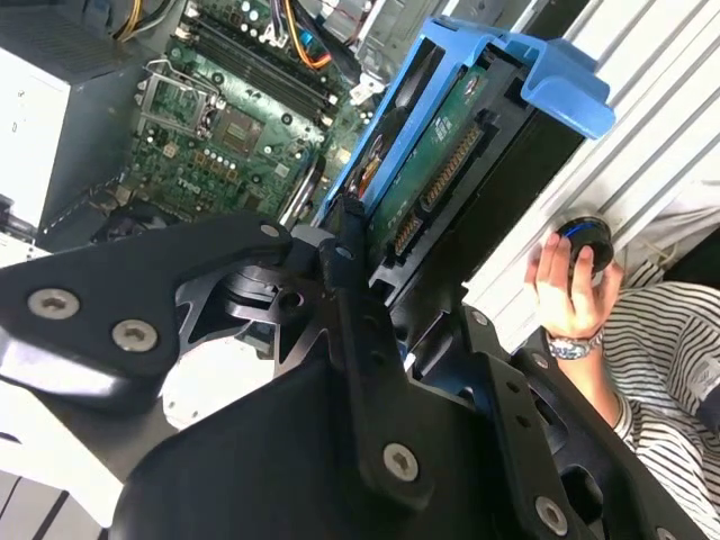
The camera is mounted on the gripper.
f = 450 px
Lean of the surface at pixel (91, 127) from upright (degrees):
0
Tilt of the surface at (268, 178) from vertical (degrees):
89
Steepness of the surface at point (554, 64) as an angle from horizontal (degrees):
60
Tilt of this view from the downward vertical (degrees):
33
